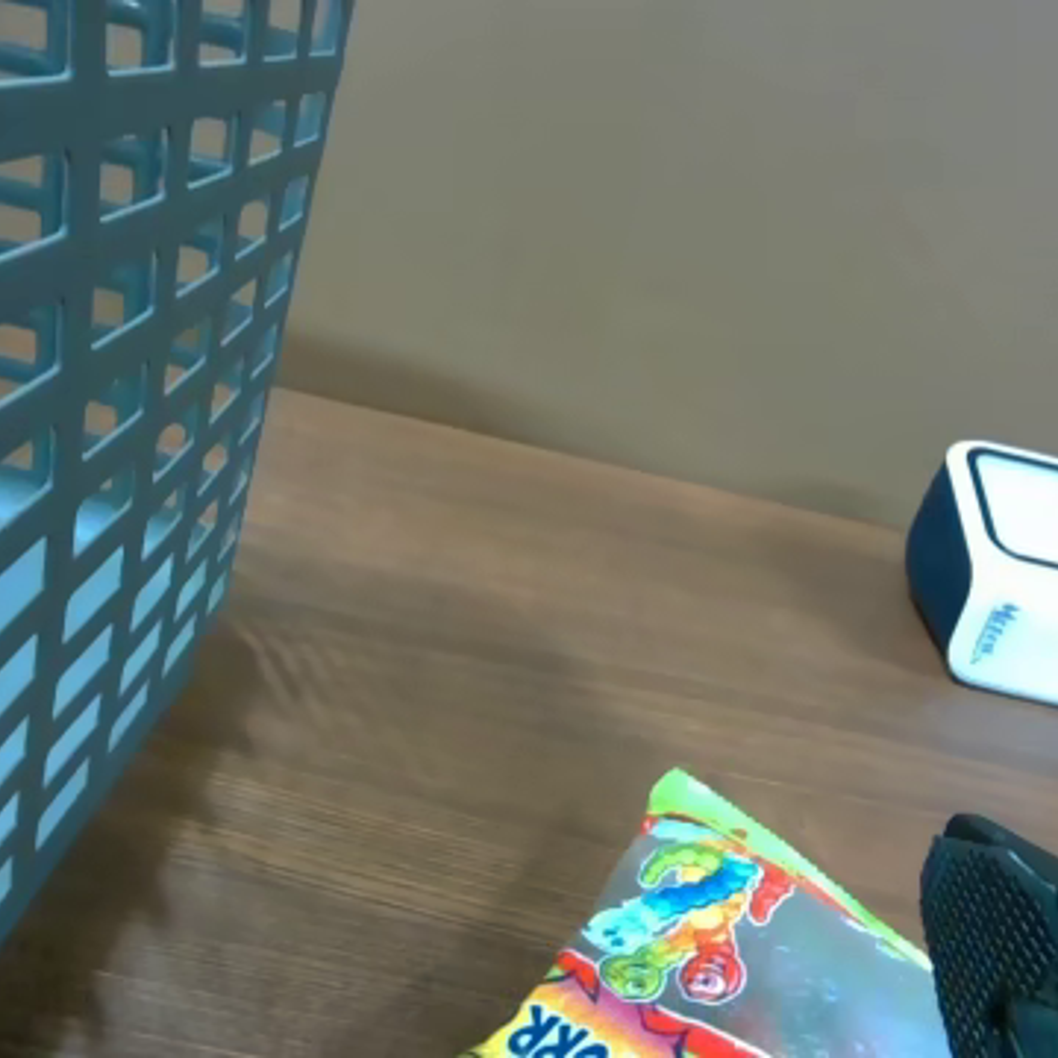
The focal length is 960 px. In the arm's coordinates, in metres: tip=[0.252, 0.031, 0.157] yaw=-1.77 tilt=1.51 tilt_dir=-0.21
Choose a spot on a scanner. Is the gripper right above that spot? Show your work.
Scanner: pixel (1027, 574)
Going straight down, the gripper lands: below the picture
Gap right in the picture ≈ 0.296 m
Gap up in the picture ≈ 0.319 m
Picture right, in the arm's axes = (cos(yaw), sin(yaw)) = (cos(-1.77), sin(-1.77)) = (-0.198, -0.980)
Picture up, in the arm's axes = (-sin(yaw), cos(yaw)) = (0.980, -0.198)
Move = gap right × picture right + gap up × picture up = 0.296 × (-0.198, -0.980) + 0.319 × (0.980, -0.198) = (0.254, -0.353) m
Target = tip + move = (0.252, 0.031) + (0.254, -0.353) = (0.506, -0.322) m
Length of the move = √(0.254² + (-0.353)²) = 0.435 m
Lined up (within 0.02 m)? 0.435 ≥ 0.02, so no
